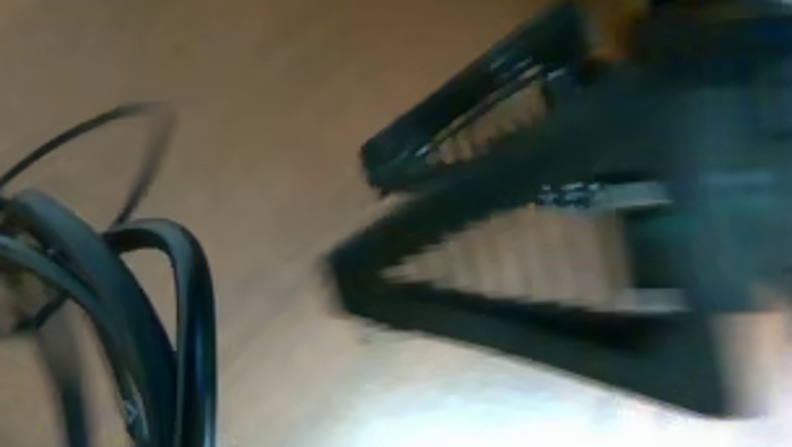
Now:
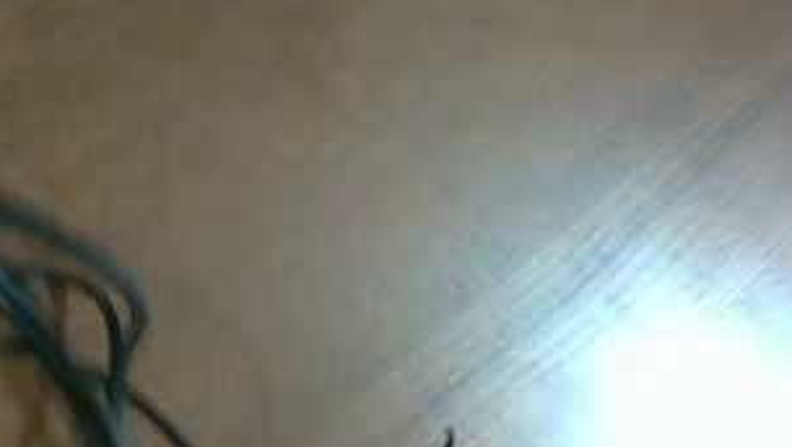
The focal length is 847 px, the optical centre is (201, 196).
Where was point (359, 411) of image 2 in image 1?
[107, 435]
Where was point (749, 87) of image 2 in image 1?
[303, 265]
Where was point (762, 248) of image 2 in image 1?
[318, 345]
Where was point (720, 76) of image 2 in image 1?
[288, 261]
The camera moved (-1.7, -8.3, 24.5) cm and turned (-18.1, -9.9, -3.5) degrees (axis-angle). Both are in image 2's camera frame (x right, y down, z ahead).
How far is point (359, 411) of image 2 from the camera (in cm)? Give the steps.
Match in image 1: (107, 435)
Lens distortion: small
With the camera's turn undone = (107, 435) rotated by (18.1, 9.9, 3.5) degrees = (250, 159)
Shift in y = 159 − 411 = -252 px
Pixels from centre = 159 − 196 = -37 px
Depth = (focal length × move down − pixels from centre × move ahead) ÷ shift = (847 × (-8.3) − (-37) × 24.5) ÷ (-252) = (-7030.1 − (-906.5)) ÷ (-252) = -6123.6 ÷ (-252) = 24.3 cm
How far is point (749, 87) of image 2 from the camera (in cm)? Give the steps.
Match in image 1: (303, 265)
Lens distortion: small
With the camera's turn undone = (303, 265) rotated by (18.1, 9.9, 3.5) degrees = (466, 2)
Shift in x = 466 − 749 = -283 px
Pixels from centre = 466 − 201 = 265 px
Depth = (focal length × move right − pixels from centre × move ahead) ÷ shift = (847 × (-1.7) − 265 × 24.5) ÷ (-283) = (-1439.9 − 6492.5) ÷ (-283) = -7932.4 ÷ (-283) = 28.0 cm
